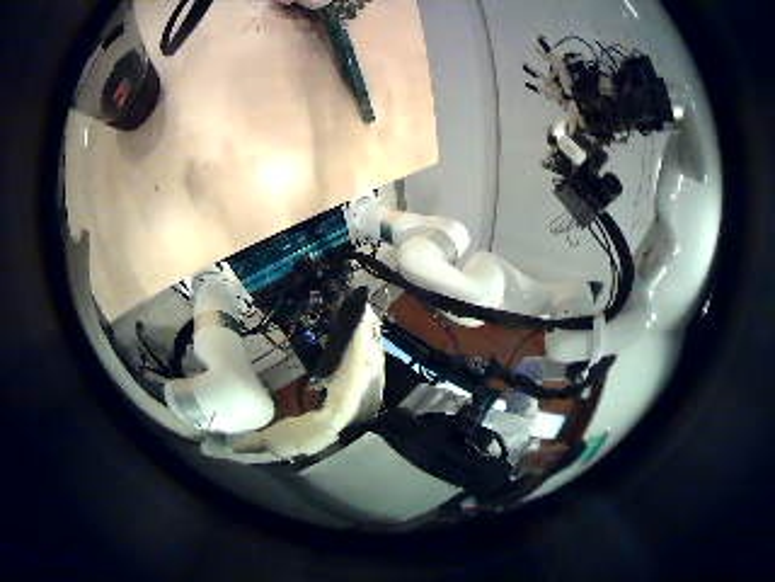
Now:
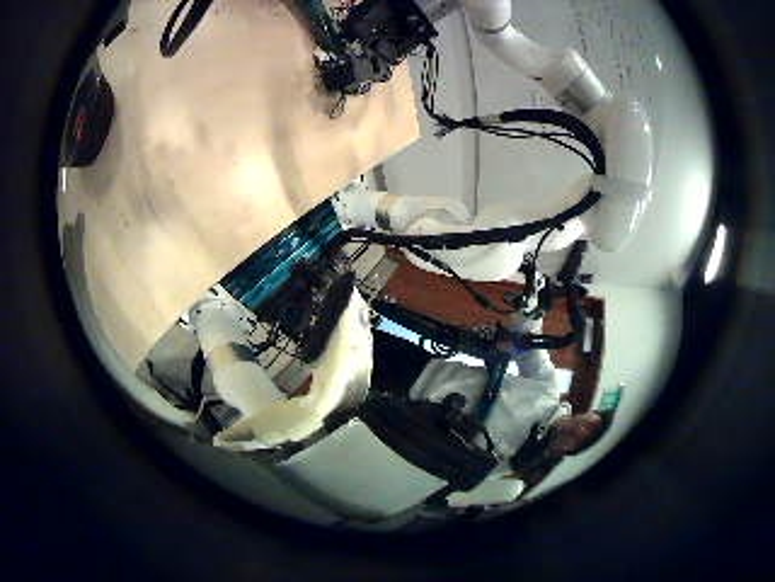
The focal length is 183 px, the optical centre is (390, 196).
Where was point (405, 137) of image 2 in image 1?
[424, 158]
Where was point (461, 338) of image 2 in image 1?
[451, 367]
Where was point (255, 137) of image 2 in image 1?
[283, 137]
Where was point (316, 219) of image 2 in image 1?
[324, 223]
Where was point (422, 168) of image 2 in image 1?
[443, 193]
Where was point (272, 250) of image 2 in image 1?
[280, 242]
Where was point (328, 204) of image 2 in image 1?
[338, 211]
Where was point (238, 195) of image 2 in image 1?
[260, 184]
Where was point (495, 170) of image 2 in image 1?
[515, 202]
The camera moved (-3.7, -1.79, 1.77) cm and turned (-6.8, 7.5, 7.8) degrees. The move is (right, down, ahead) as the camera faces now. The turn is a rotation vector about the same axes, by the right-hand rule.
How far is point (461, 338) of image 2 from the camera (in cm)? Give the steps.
Match in image 1: (451, 367)
Lens distortion: too large to triangulate
Depth by eye ~ 53.5 cm
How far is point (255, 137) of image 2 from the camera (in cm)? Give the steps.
Match in image 1: (283, 137)
Lens distortion: too large to triangulate
Depth by eye ~ 25.4 cm
